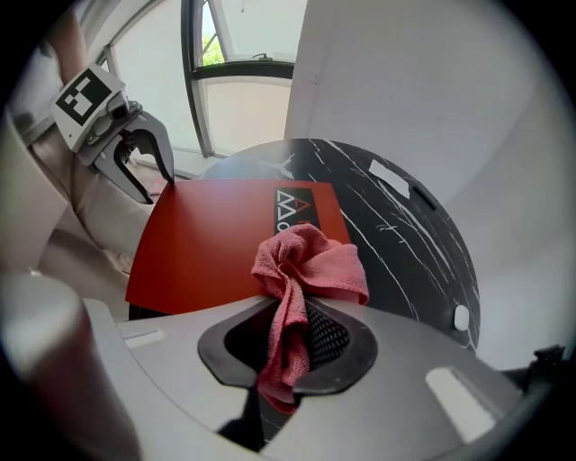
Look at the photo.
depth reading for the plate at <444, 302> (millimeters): not in this picture
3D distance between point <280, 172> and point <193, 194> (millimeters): 157
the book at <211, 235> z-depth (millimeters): 133
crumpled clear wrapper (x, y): not in frame
